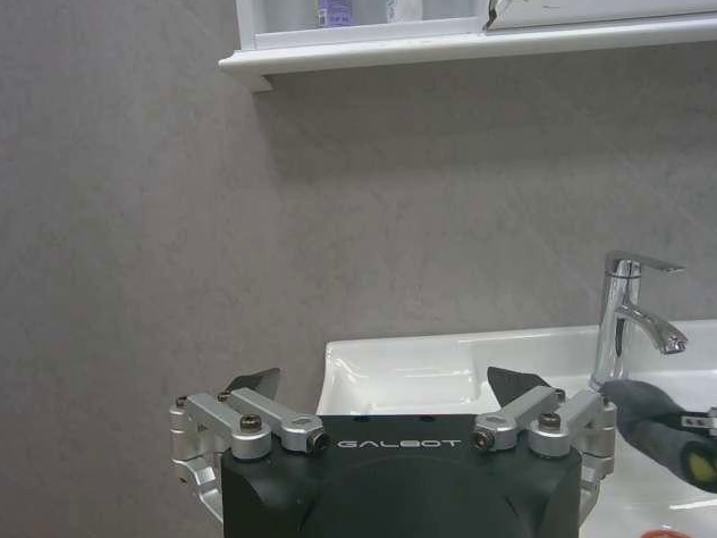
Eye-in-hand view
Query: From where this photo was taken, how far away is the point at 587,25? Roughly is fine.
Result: approximately 19 inches
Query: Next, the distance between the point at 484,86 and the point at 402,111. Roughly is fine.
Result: approximately 4 inches
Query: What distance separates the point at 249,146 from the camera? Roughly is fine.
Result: approximately 24 inches
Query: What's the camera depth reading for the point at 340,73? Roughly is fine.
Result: approximately 23 inches
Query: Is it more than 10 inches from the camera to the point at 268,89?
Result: yep
